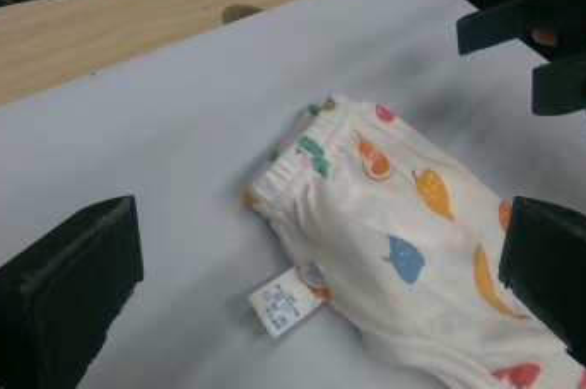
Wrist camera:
Looking at the small white tag, how wide is it? [mm] Tell me briefly.
I'd say 26 mm.
What's the camera's distance to the garment? [mm] Tell me briefly.
About 189 mm.
